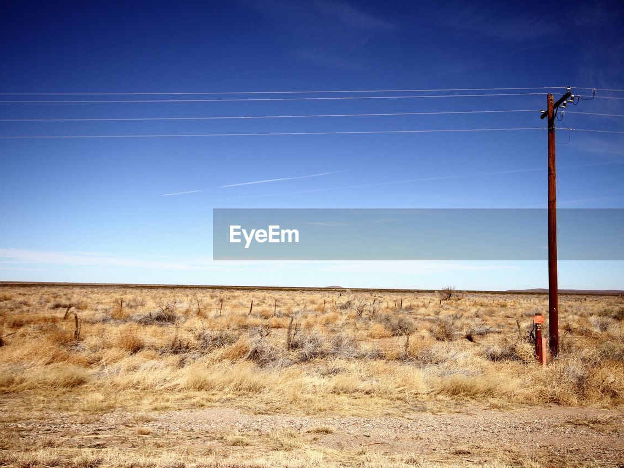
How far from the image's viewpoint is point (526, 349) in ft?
37.8

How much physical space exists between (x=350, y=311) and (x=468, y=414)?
1893 cm

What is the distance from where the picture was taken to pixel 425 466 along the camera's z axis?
5.02 meters

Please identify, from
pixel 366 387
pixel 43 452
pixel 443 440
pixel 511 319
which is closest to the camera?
pixel 43 452

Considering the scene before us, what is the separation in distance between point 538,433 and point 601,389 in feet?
10.3

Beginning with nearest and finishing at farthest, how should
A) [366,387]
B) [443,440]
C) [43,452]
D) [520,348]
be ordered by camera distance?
[43,452] < [443,440] < [366,387] < [520,348]

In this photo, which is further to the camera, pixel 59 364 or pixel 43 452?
pixel 59 364

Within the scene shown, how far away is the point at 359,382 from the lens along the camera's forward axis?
8920mm

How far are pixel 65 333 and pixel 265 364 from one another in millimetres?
7722

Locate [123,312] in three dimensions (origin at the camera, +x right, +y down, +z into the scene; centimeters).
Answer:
(-1033, 433, 2336)

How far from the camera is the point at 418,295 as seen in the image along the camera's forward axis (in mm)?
56094

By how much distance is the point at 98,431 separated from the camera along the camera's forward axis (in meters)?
6.15

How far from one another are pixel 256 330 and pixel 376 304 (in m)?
19.3

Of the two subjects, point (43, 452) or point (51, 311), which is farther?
point (51, 311)

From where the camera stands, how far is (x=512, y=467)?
5.11 m

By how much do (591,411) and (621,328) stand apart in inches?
616

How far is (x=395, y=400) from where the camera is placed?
8091mm

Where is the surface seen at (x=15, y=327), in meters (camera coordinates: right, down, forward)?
(-11.96, 3.78, 17.24)

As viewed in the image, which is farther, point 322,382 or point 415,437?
point 322,382

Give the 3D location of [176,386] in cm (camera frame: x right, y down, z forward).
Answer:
(-273, 308, 856)

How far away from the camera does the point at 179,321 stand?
19812 millimetres

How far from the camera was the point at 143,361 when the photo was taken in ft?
34.8

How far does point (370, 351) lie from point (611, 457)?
24.1ft
